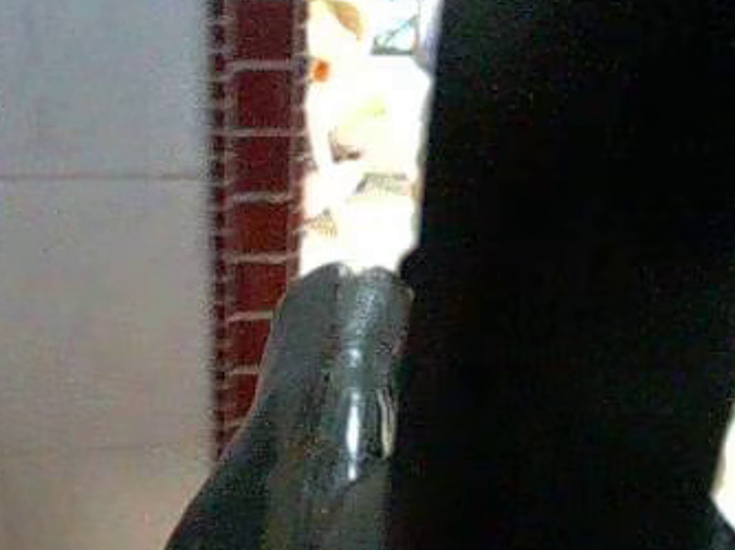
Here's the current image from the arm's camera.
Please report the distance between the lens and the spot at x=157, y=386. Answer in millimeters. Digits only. 725
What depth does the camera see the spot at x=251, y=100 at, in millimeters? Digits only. 637
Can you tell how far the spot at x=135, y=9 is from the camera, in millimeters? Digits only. 602
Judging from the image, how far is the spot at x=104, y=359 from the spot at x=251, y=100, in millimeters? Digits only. 240
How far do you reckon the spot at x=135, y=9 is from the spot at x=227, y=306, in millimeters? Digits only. 230
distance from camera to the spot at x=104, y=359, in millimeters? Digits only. 707
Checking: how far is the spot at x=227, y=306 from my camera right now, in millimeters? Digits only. 700
